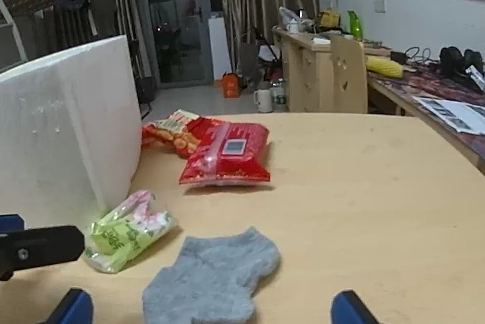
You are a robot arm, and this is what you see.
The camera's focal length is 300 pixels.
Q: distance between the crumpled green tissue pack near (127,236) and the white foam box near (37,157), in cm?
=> Around 10.0 centimeters, point to point.
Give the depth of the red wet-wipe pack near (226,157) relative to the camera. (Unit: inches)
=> Approximately 11.7 inches.
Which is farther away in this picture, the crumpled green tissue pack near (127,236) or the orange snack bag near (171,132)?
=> Farther: the orange snack bag
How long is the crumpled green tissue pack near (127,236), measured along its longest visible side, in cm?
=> 7.0 centimeters or so.
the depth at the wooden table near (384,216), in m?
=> 0.253 meters.
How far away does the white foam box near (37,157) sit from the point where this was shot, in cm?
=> Approximately 21.8 centimeters.
